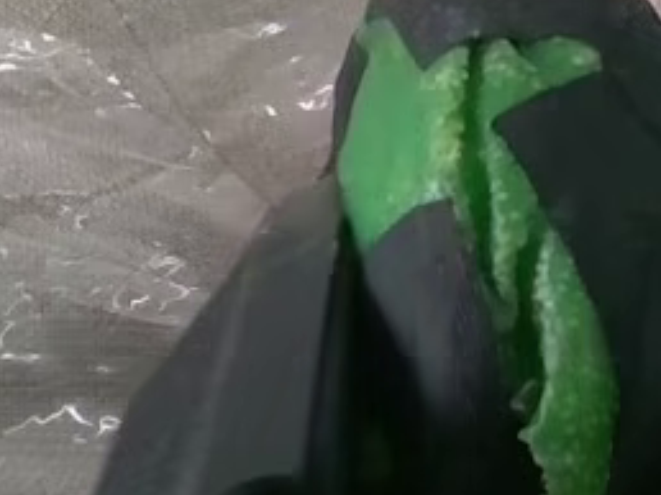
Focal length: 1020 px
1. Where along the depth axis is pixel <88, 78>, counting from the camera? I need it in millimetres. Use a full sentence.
From where the picture was taken, pixel <88, 78> is about 120 millimetres away.
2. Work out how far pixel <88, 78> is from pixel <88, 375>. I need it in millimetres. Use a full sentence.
The estimated distance from pixel <88, 375> to pixel <88, 78> is 41 millimetres.
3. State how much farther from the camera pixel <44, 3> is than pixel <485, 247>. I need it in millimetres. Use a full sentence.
Relative to the camera, pixel <44, 3> is deeper than pixel <485, 247> by 60 millimetres.
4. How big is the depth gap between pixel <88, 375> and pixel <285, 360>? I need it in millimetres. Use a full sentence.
From the viewpoint, pixel <88, 375> is farther than pixel <285, 360> by approximately 31 millimetres.
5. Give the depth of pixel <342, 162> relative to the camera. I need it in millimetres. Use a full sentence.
The distance from the camera to pixel <342, 162> comes out to 79 millimetres.
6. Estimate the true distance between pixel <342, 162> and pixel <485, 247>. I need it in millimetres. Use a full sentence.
Between pixel <342, 162> and pixel <485, 247>, the distance is 19 millimetres.
